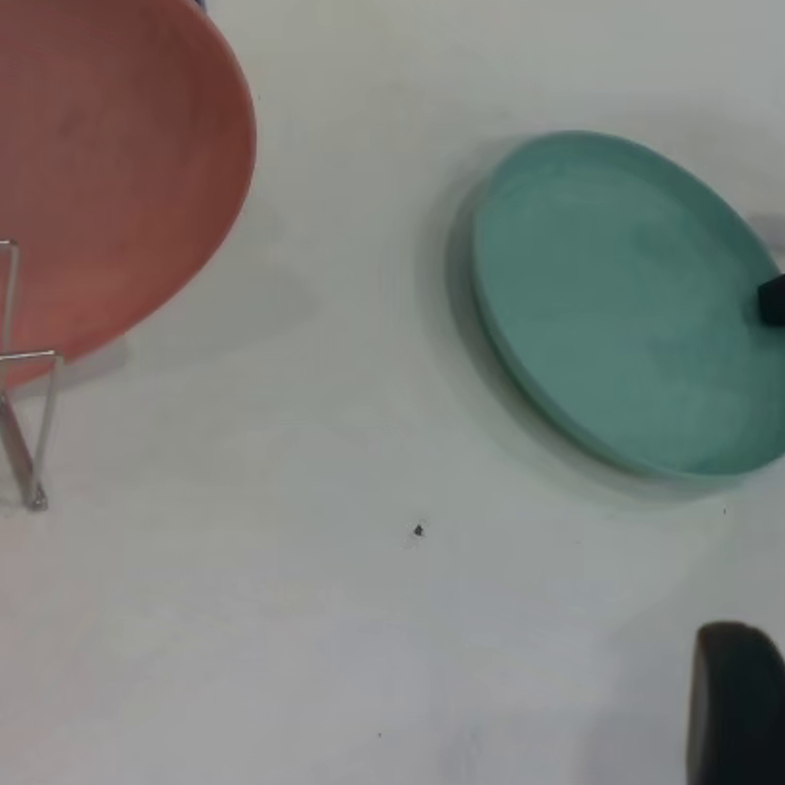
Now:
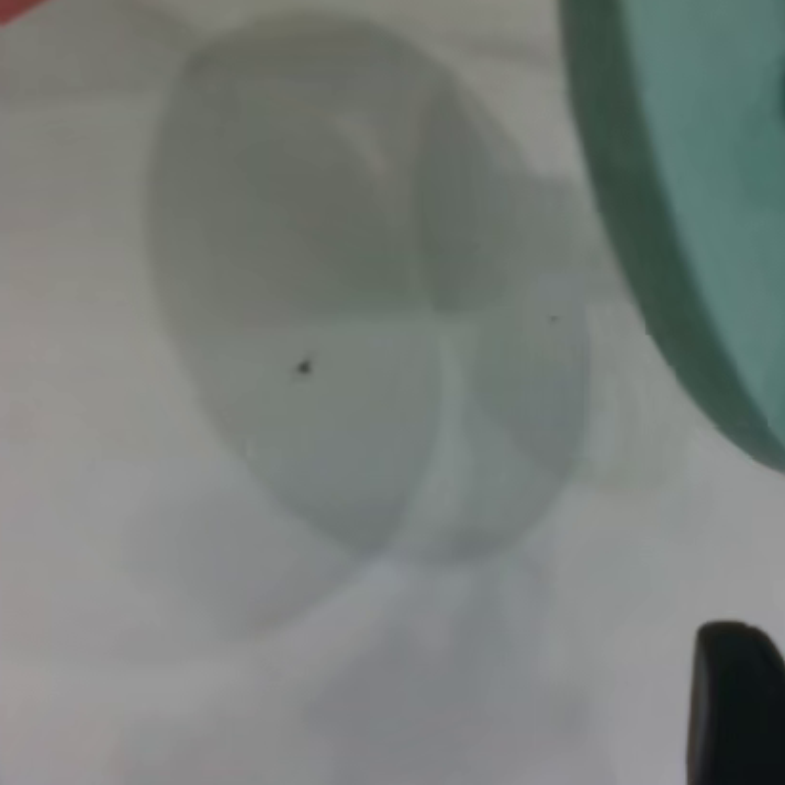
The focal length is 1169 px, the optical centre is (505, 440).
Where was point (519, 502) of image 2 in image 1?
[634, 625]
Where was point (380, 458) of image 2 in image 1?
[500, 601]
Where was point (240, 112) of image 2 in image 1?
[355, 342]
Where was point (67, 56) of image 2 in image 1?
[219, 327]
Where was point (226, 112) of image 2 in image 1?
[345, 344]
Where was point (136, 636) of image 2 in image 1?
[309, 766]
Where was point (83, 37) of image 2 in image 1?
[230, 311]
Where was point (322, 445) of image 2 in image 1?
[448, 595]
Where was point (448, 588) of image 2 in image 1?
[575, 706]
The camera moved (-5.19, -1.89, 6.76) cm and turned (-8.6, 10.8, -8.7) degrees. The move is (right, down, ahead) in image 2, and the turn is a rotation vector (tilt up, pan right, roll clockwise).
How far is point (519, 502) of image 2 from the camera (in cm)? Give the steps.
In image 1: (634, 625)
Lens distortion: small
Corrected for the turn = (634, 625) rotated by (8.6, -10.8, 8.7) degrees = (397, 448)
Parallax in x = 397 − 519 = -122 px
Pixels from centre = 397 − 505 = -108 px
Depth = (focal length × move right − pixels from centre × move ahead) ÷ parallax = (1169 × (-5.19) − (-108) × 6.76) ÷ (-122) = (-6067.11 − (-730.08)) ÷ (-122) = -5337.03 ÷ (-122) = 43.7 cm
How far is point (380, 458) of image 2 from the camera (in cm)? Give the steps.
In image 1: (500, 601)
Lens distortion: small
Corrected for the turn = (500, 601) rotated by (8.6, -10.8, 8.7) degrees = (267, 407)
Parallax in x = 267 − 380 = -113 px
Pixels from centre = 267 − 505 = -238 px
Depth = (focal length × move right − pixels from centre × move ahead) ÷ parallax = (1169 × (-5.19) − (-238) × 6.76) ÷ (-113) = (-6067.11 − (-1608.88)) ÷ (-113) = -4458.23 ÷ (-113) = 39.5 cm
